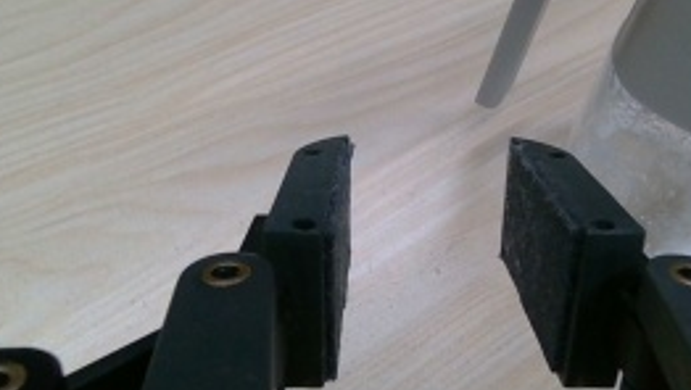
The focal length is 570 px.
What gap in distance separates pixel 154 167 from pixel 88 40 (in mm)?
84

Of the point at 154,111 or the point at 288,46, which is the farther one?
the point at 288,46

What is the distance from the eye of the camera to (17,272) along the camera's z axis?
0.626ft

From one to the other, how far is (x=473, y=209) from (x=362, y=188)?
0.042 m

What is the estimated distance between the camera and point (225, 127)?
231 mm

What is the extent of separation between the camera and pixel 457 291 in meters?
0.188

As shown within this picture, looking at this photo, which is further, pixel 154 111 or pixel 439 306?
pixel 154 111

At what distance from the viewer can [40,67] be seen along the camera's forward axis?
0.250 metres

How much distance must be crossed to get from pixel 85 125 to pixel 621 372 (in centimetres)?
21.3

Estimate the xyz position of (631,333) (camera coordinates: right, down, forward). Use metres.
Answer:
(0.039, 0.019, 0.074)

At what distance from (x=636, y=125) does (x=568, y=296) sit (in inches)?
3.63

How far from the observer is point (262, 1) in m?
0.284

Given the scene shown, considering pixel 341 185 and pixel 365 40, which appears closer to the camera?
pixel 341 185

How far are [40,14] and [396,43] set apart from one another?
164 mm

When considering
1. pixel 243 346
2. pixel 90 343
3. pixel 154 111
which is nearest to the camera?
pixel 243 346

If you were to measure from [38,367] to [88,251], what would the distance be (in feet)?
0.462

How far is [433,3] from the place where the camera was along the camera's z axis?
0.943ft

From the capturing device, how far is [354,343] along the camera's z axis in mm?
177

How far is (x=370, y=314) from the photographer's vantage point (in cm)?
18.3

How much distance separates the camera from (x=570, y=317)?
0.264 feet

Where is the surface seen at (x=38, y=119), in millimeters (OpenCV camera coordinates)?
(-119, -29, 232)

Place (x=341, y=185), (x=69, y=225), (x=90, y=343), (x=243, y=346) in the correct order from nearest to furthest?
(x=243, y=346), (x=341, y=185), (x=90, y=343), (x=69, y=225)

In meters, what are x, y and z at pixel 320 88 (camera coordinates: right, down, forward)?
(-0.010, -0.046, 0.247)
